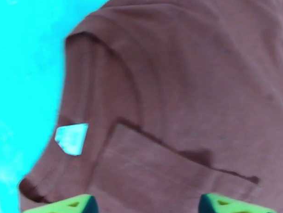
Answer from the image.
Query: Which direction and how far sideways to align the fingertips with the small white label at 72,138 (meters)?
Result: Maybe 0.068 meters to the left.
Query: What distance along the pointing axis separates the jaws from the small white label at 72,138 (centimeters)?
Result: 6.9 centimeters.
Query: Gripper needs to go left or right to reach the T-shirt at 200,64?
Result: Easy: right.
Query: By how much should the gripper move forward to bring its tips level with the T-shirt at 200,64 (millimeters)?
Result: It's 116 millimeters.
